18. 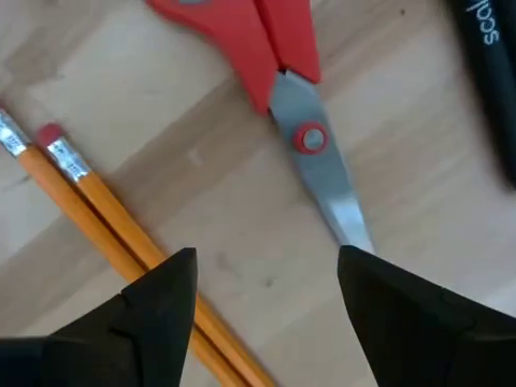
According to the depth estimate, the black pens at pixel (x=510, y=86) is 119 millimetres from the camera.
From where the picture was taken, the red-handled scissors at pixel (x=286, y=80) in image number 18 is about 111 millimetres away.
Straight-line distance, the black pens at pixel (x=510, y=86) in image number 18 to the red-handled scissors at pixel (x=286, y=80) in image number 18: 74 millimetres.
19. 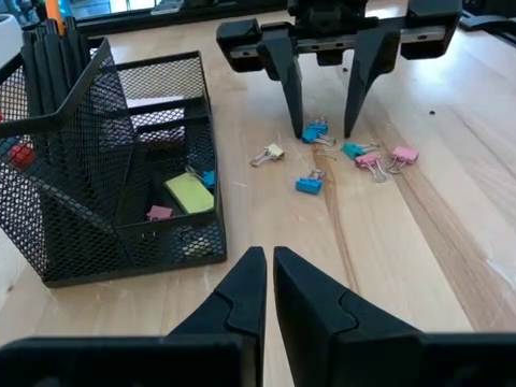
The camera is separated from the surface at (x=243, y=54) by 314 millimetres.
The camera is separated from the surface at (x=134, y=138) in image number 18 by 111 millimetres.
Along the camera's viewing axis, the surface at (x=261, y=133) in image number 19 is 291 millimetres out.
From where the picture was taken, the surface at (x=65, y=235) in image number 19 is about 169 millimetres away.
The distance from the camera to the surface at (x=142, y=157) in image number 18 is 113 millimetres.
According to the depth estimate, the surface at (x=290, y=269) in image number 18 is 134 millimetres from the camera.
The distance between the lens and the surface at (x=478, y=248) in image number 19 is 185 millimetres.
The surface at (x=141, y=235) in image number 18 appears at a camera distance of 118 millimetres.
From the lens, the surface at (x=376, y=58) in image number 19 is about 260 millimetres away.
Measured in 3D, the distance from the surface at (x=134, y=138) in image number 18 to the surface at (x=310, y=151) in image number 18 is 58 millimetres.
